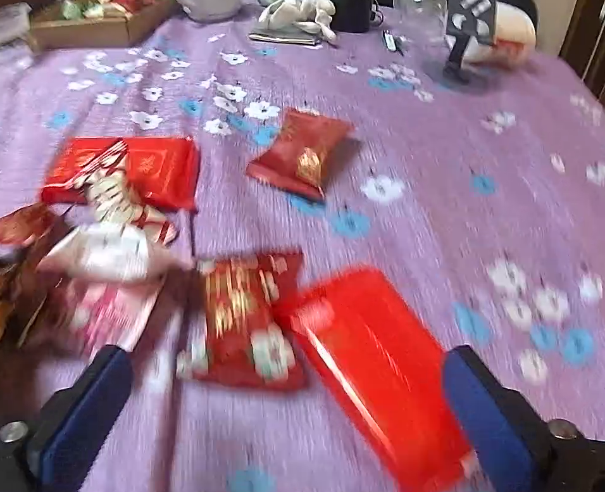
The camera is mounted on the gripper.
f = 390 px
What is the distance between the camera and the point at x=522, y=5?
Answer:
Roughly 1143 mm from the viewpoint.
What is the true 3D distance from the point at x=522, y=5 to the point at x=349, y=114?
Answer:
Around 1445 mm.
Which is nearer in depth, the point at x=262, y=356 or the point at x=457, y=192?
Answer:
Pretty sure it's the point at x=262, y=356.
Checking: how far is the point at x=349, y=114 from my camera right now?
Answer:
Close to 315 mm.
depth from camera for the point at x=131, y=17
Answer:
I'd say 362 mm.
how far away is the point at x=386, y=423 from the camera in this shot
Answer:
Approximately 142 mm.
